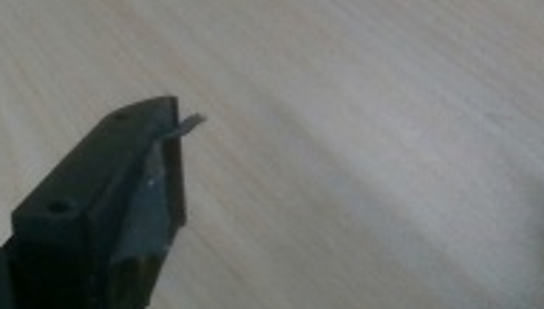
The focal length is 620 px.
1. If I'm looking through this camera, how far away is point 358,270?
120 millimetres
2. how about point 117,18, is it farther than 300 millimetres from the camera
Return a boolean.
False
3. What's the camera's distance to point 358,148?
128 millimetres
